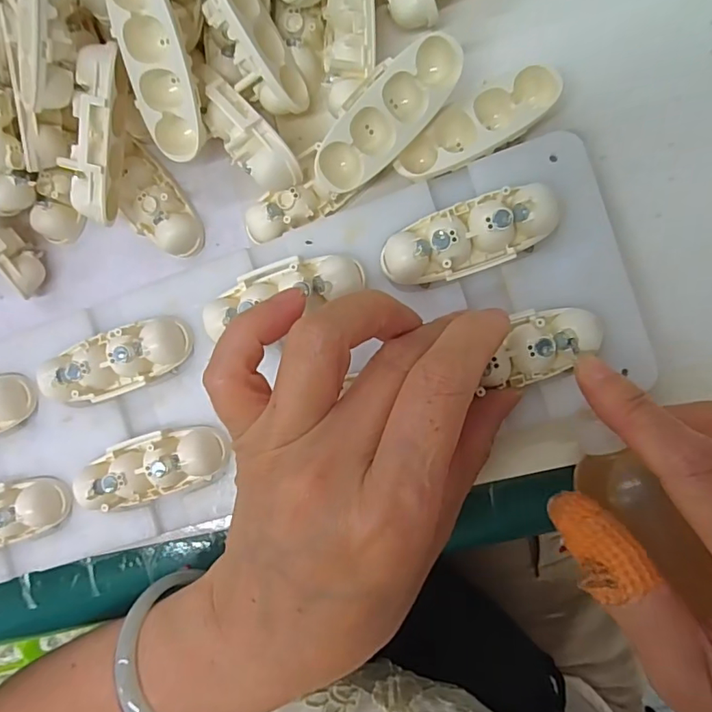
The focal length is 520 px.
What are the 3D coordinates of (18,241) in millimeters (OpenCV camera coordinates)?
(-148, -50, 229)

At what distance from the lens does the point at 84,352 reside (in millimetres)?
205

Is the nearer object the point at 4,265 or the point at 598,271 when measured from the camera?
the point at 598,271

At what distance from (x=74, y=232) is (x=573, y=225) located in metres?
0.210

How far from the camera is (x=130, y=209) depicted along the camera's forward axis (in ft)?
0.726

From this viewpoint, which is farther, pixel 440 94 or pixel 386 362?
pixel 440 94

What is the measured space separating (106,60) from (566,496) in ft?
0.718

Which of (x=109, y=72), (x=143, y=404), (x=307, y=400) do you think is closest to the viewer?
(x=307, y=400)

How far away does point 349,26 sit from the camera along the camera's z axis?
0.637 ft

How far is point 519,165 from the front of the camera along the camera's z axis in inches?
7.53

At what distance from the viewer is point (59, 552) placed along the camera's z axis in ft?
0.729

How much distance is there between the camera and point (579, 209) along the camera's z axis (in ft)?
0.616

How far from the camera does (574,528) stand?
6.57 inches

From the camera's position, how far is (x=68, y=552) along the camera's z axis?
222 mm

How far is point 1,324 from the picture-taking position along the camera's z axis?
0.804 feet

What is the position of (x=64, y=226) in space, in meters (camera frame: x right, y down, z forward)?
(-0.128, -0.057, 0.230)

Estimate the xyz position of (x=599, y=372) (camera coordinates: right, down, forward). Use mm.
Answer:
(78, 5, 167)

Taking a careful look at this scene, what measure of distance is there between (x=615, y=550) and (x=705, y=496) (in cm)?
3.1

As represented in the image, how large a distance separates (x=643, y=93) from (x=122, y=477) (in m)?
0.248

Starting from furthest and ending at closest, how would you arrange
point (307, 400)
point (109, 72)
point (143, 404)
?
1. point (143, 404)
2. point (109, 72)
3. point (307, 400)

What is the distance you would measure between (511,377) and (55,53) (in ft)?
0.639

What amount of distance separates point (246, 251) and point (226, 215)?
3.1 centimetres

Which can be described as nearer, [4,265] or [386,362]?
[386,362]
